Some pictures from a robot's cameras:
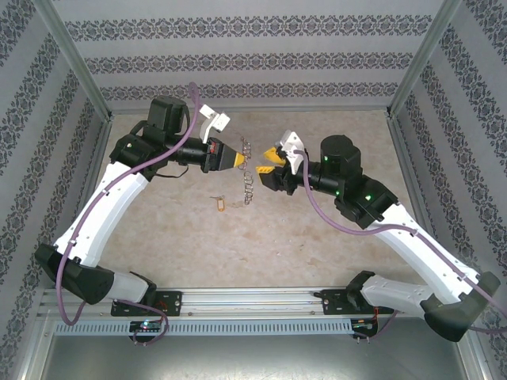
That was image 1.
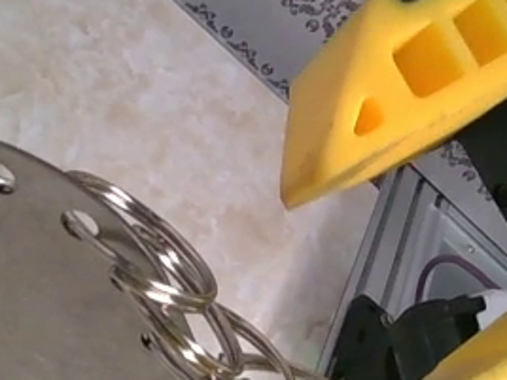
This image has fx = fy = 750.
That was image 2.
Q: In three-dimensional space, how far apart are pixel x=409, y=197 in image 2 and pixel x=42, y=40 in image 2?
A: About 417 millimetres, straight-line.
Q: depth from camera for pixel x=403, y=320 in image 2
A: 521 millimetres or so.
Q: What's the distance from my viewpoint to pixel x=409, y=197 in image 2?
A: Maybe 808 millimetres.
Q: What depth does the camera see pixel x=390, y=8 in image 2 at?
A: The depth is 125 millimetres.
